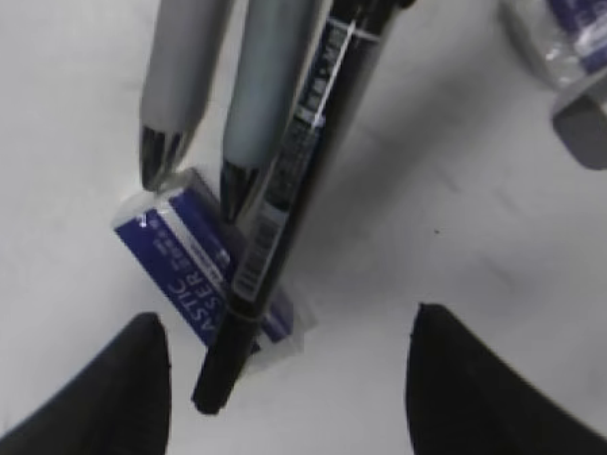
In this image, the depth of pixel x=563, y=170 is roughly 14 cm.
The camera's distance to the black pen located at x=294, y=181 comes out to 13 cm.
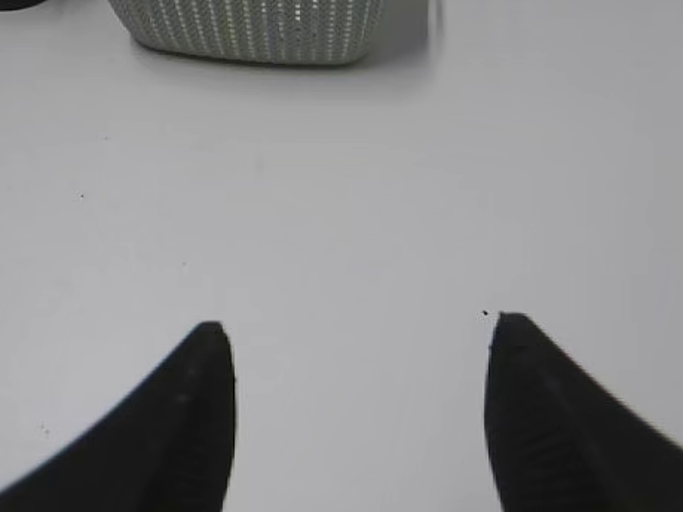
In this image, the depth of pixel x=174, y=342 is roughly 36 cm.
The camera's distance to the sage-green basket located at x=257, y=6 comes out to 44 cm.
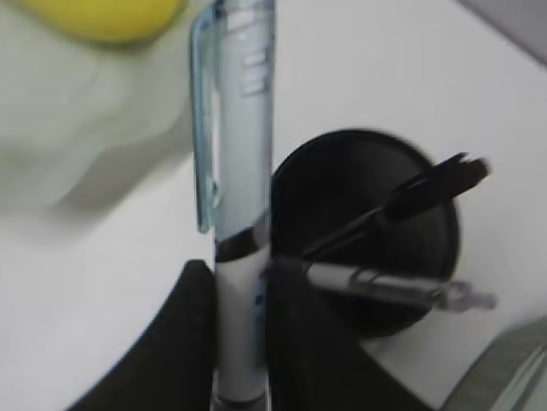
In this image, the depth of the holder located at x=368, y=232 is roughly 26 cm.
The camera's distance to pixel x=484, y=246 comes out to 34 cm.
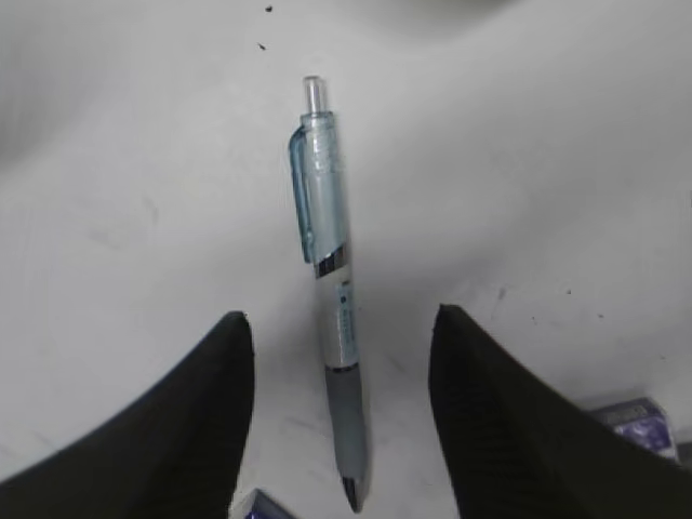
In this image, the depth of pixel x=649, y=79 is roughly 15 cm.
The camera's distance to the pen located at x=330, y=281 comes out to 16 cm.
